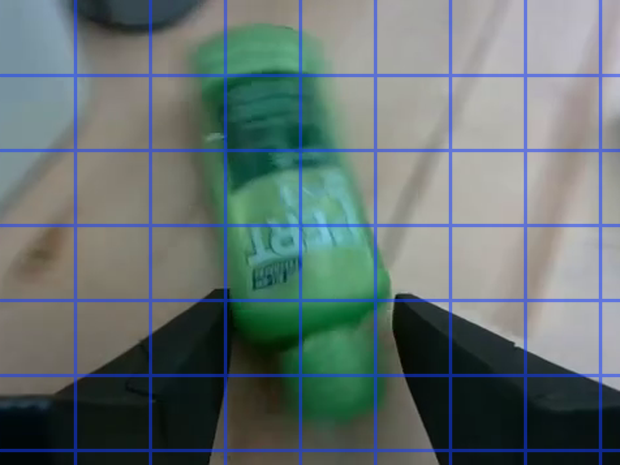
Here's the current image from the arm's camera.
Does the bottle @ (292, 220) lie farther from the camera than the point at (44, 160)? no
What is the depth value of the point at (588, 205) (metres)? 0.142 m
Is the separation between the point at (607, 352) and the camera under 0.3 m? yes
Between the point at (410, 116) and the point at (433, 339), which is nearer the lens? the point at (433, 339)
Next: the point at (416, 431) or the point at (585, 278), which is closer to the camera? the point at (416, 431)
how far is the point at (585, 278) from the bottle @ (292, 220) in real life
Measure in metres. 0.097 m
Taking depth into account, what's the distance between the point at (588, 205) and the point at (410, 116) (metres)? 0.063 m
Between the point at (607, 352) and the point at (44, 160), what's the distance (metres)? 0.169 m
